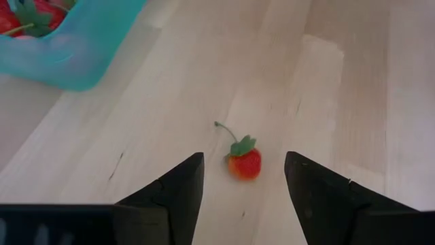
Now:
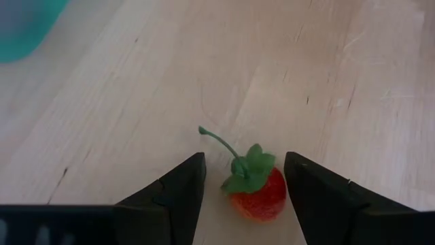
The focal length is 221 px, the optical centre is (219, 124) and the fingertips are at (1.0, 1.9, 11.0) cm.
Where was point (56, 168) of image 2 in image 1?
[116, 153]
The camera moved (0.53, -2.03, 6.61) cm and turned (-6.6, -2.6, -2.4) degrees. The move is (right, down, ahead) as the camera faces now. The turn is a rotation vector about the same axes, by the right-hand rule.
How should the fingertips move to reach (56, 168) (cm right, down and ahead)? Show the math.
Same point in image 1: (116, 153)
Lens distortion: small
Without the rotation = (116, 153) rotated by (6.6, 2.6, 2.4) degrees = (128, 123)
Disparity in x = 128 - 56 = 72 px
Pixels from centre = 128 - 219 = -91 px
Depth = (focal length * move right - pixels from centre * move ahead) / disparity = (221 * 0.53 - (-91) * 6.61) / 72 = (117.13 - (-601.51)) / 72 = 718.64 / 72 = 10.0 cm
Right of the camera = (x - centre x) * depth / focal length = (56 - 219) * 10.0 / 221 = -7.4 cm
Down from the camera = (y - centre y) * depth / focal length = (168 - 124) * 10.0 / 221 = 2.0 cm
Offset = (right, down, depth) - fingertips = (-7.4, 2.0, 10.0) - (1.0, 1.9, 11.0) = (-8.4, 0.1, -1.0) cm
Between the fingers? no
